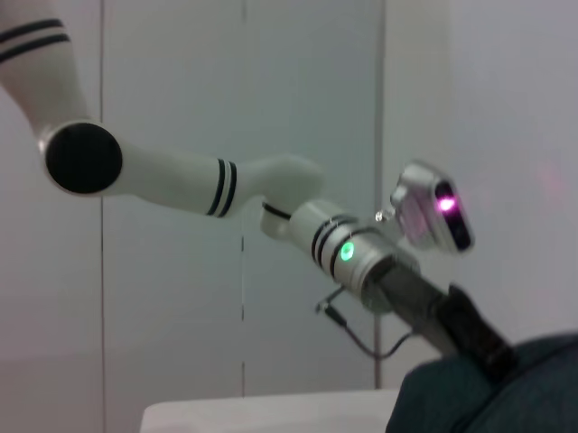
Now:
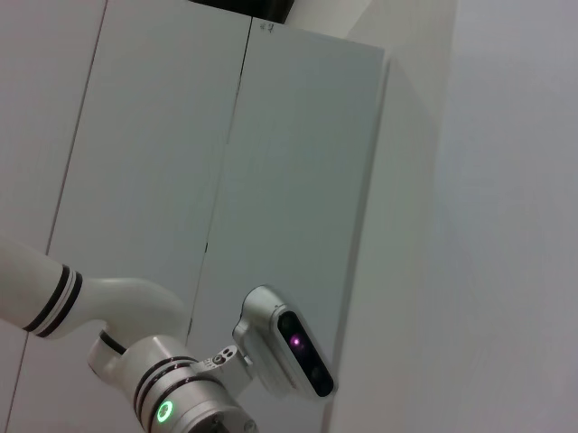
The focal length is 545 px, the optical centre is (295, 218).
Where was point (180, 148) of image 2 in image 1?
[207, 76]
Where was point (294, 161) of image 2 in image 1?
[315, 71]
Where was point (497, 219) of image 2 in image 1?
[519, 86]
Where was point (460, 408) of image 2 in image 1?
[504, 250]
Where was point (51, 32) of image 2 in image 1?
out of view
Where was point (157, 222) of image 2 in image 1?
[201, 149]
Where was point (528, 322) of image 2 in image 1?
[556, 166]
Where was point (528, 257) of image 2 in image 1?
[551, 113]
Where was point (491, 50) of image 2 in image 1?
out of view
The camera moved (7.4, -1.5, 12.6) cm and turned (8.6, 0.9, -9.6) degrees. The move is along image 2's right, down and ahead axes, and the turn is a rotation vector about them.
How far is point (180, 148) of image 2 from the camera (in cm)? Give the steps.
Match in image 1: (207, 76)
Lens distortion: small
Corrected for the turn = (207, 76) rotated by (-8.6, -0.9, 9.6) degrees = (218, 147)
Parallax in x = 218 - 180 = 38 px
Pixels from centre = 218 - 295 = -77 px
Depth = (focal length * move right - pixels from centre * move ahead) / parallax = (545 * 7.4 - (-77) * 12.6) / 38 = (4033 - (-970.2)) / 38 = 5003.2 / 38 = 131.7 cm
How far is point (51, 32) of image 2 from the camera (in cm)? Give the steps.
Match in image 1: out of view, so can't triangulate
Depth: about 129.5 cm
